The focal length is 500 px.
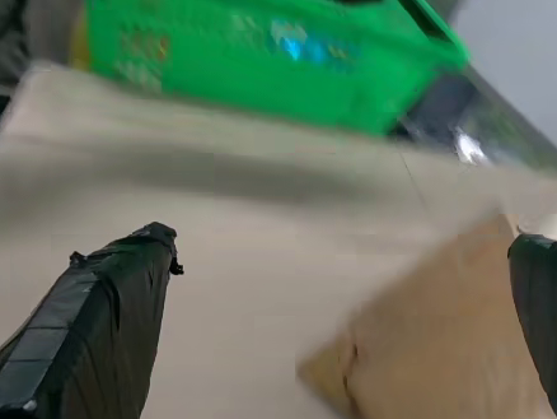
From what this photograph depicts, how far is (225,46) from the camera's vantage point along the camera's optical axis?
1.514 ft

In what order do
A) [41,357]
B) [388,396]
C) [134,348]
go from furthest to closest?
[388,396]
[134,348]
[41,357]

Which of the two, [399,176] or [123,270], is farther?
[399,176]

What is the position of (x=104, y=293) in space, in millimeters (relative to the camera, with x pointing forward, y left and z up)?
(71, 24, -12)

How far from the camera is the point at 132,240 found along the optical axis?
9.1cm

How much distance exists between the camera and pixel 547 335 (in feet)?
0.28

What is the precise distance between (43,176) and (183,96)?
179mm

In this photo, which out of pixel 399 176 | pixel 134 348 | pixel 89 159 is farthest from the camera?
pixel 399 176

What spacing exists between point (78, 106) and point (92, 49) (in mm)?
68

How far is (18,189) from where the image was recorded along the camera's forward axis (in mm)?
337

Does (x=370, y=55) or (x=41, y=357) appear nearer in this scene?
(x=41, y=357)

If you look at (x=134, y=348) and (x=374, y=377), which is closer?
(x=134, y=348)

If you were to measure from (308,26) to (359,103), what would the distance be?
10.0cm

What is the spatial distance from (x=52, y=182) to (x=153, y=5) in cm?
18.3

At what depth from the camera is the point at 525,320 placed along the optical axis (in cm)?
9.5

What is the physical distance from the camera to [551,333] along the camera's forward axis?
8.4 centimetres

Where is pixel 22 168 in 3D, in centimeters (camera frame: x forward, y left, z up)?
(35.3, 17.9, 2.8)

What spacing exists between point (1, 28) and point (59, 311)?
0.964 feet

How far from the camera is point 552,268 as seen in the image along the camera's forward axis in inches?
3.28

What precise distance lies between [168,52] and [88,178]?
0.532 feet

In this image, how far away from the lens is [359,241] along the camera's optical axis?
15.46 inches

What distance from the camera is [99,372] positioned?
6.7cm

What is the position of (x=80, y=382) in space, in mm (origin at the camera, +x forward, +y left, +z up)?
(62, 24, -21)
